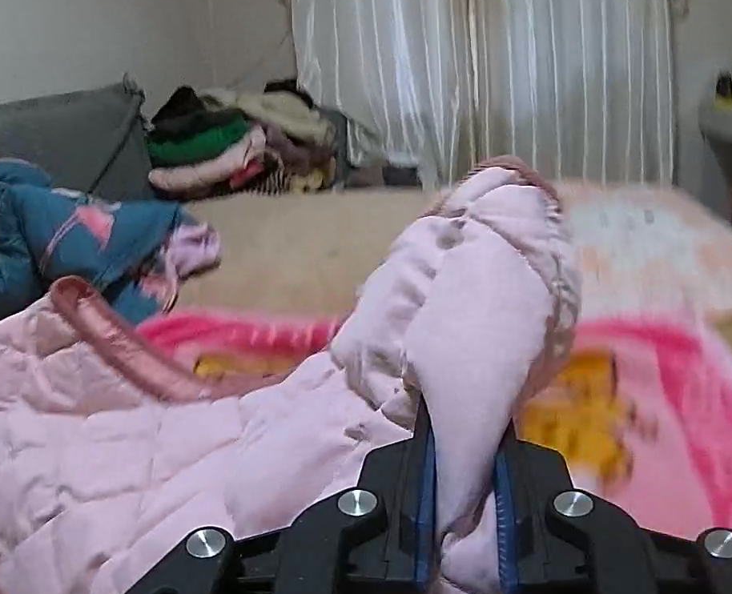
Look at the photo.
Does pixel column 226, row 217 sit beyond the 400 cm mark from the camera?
No
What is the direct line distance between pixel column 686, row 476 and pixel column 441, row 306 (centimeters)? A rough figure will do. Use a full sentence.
Measured point to point, pixel column 686, row 476 and pixel column 441, row 306 are 36 cm apart.
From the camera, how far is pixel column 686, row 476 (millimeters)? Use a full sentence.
Pixel column 686, row 476 lies at roughly 339 mm from the camera.
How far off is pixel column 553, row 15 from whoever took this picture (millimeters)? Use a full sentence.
Along the camera's viewing axis, pixel column 553, row 15 is 2133 mm out.
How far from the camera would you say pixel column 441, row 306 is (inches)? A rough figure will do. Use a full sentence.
Pixel column 441, row 306 lies at roughly 5 in from the camera.
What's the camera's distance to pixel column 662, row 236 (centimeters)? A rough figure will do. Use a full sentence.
Pixel column 662, row 236 is at a depth of 92 cm.
